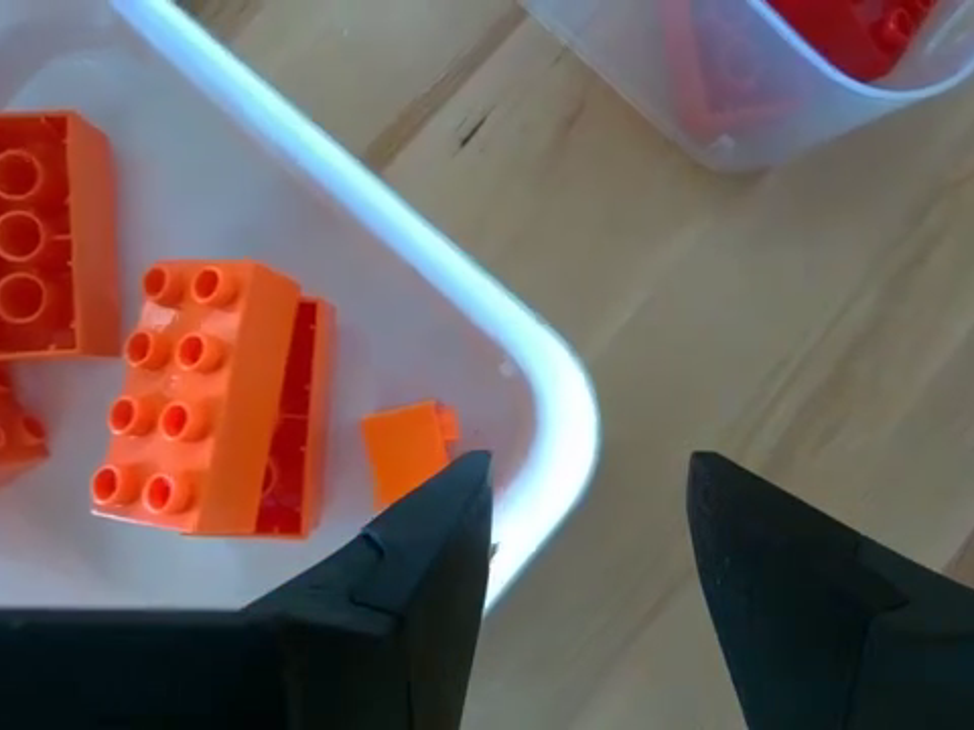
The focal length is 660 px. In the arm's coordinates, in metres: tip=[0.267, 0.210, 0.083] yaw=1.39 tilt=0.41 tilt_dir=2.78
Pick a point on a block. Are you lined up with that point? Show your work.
Block: pixel (29, 161)
Going straight down, the gripper lands at: (551, 451)
Error right in the image ≈ -0.140 m
Error up in the image ≈ 0.078 m
Image right, in the arm's axes = (cos(yaw), sin(yaw)) = (cos(1.39), sin(1.39)) = (0.180, 0.984)
Image up, in the arm's axes = (-sin(yaw), cos(yaw)) = (-0.984, 0.180)
Move = error right × image right + error up × image up = -0.140 × (0.180, 0.984) + 0.078 × (-0.984, 0.180) = (-0.102, -0.124) m
Target = tip + move = (0.267, 0.210) + (-0.102, -0.124) = (0.165, 0.086) m
Length of the move = √((-0.102)² + (-0.124)²) = 0.161 m
Lined up (within 0.02 m)? 0.161 ≥ 0.02, so no
